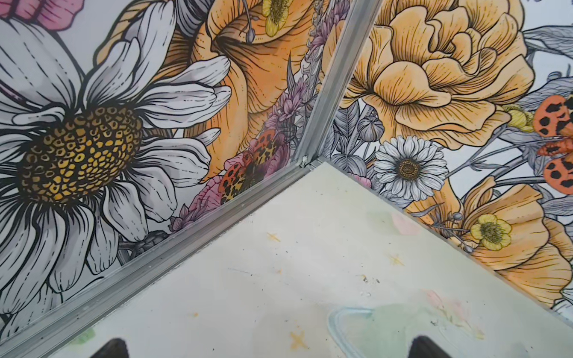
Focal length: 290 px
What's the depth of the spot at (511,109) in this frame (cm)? about 45.5 cm
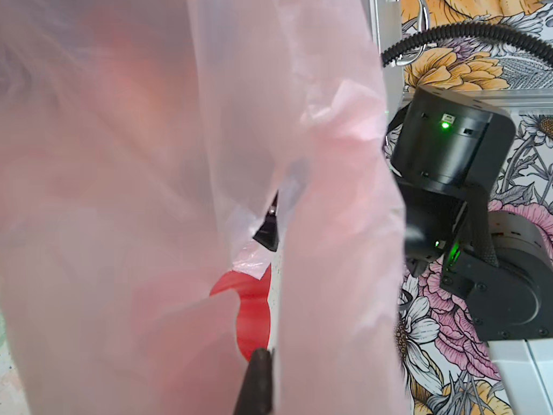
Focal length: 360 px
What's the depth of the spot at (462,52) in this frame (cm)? about 71.4 cm
